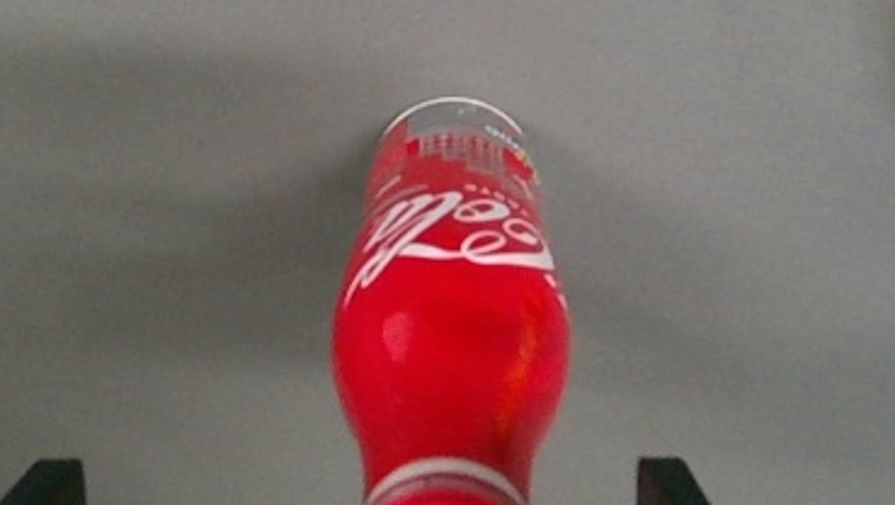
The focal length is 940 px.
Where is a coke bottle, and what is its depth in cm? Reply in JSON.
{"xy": [447, 486], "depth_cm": 14.0}
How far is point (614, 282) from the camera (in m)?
0.313
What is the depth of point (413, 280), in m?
0.186
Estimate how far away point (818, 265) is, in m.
0.308
